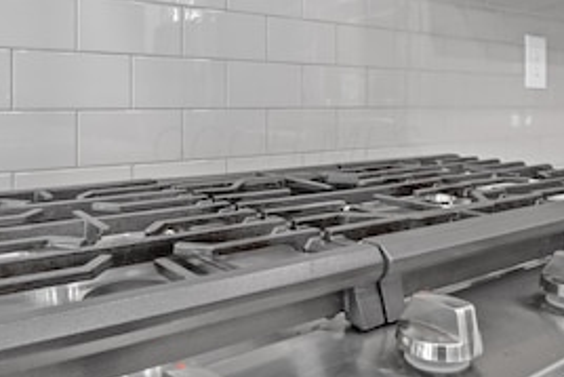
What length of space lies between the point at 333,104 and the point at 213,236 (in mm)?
727

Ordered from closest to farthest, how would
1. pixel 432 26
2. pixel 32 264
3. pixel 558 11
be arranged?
pixel 32 264
pixel 432 26
pixel 558 11

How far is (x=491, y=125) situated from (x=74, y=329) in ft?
4.56

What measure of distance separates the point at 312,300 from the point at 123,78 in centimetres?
61

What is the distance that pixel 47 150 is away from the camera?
2.96ft

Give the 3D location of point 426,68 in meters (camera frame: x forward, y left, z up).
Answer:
(1.40, -0.33, 0.27)

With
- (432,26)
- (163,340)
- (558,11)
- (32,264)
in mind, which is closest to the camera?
(163,340)

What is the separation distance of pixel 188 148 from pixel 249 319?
639mm

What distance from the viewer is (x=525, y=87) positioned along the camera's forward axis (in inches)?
64.9

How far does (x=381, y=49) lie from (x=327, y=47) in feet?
0.51

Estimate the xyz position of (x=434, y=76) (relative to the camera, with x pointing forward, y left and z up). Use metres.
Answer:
(1.42, -0.35, 0.26)

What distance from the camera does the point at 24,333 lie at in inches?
13.3

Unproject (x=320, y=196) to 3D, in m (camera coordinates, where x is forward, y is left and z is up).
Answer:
(0.75, -0.05, -0.01)

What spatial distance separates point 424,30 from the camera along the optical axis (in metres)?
1.39

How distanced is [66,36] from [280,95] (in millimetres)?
404

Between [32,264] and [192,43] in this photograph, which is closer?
[32,264]

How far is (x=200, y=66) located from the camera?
1041 millimetres

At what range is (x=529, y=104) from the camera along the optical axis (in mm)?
1672

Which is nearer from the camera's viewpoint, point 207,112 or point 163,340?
point 163,340

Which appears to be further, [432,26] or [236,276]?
[432,26]

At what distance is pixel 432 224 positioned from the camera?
62 cm

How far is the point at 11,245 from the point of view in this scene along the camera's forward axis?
1.78 ft

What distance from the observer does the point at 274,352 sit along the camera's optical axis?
0.44m
